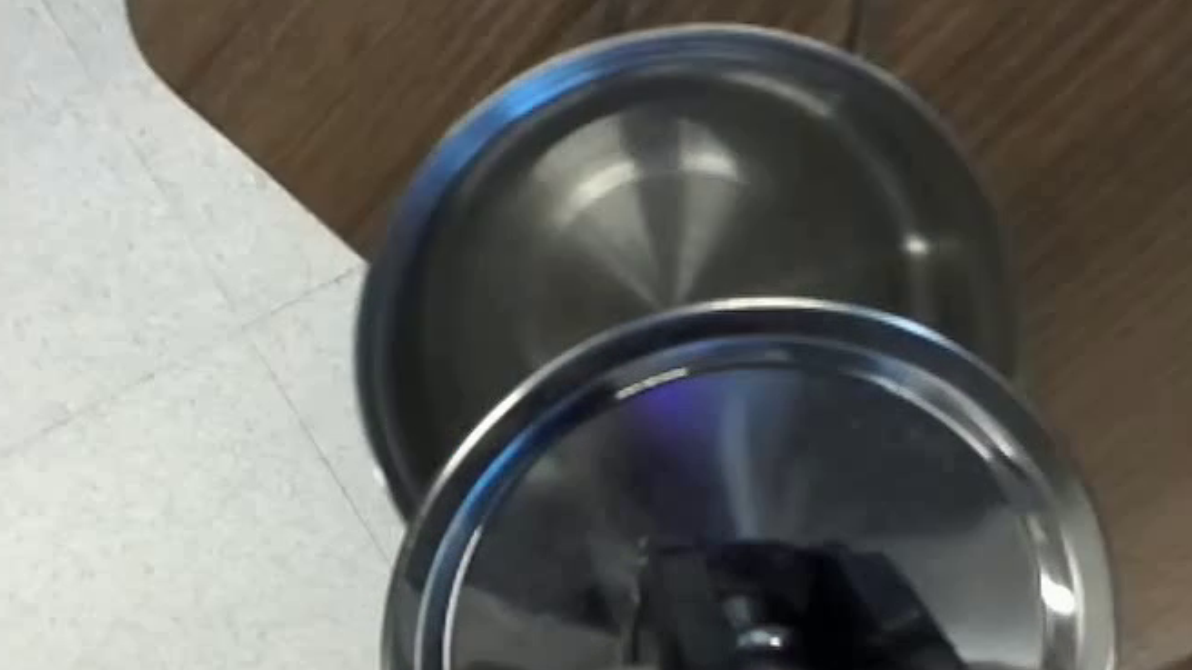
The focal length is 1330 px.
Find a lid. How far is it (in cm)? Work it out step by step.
Pixel: (774, 416)
Opposite edges: (428, 502), (1089, 504)
Span in the image = sqrt((1089 - 428)**2 + (504 - 502)**2) = 661 px
Actual span ~ 8.7 cm
Distance = focal length * actual span / span in the image = 1330 * 8.7 / 661 = 17.5 cm
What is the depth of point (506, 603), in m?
0.182
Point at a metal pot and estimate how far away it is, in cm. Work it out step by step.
Pixel: (702, 162)
Opposite edges: (391, 225), (919, 100)
Span in the image = sqrt((919 - 391)**2 + (225 - 100)**2) = 543 px
Actual span ~ 7.9 cm
Distance = focal length * actual span / span in the image = 1330 * 7.9 / 543 = 19.3 cm
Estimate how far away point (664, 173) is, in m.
0.201
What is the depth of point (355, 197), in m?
0.220
